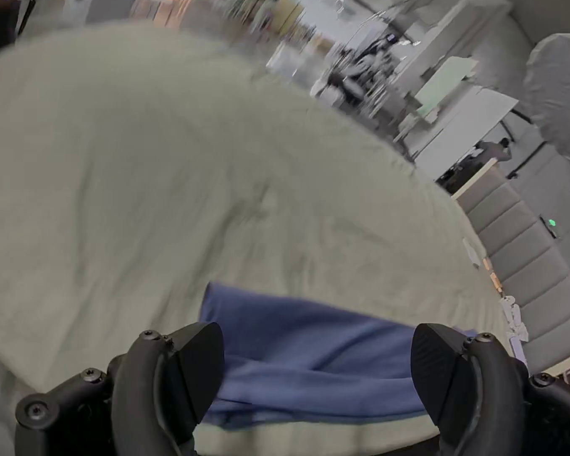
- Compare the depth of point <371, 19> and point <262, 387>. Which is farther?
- point <371, 19>
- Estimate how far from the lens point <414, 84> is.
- 4.48 metres
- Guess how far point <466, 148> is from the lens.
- 2.27 metres
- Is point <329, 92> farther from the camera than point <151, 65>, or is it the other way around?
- point <329, 92>
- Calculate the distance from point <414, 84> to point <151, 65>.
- 6.12 metres
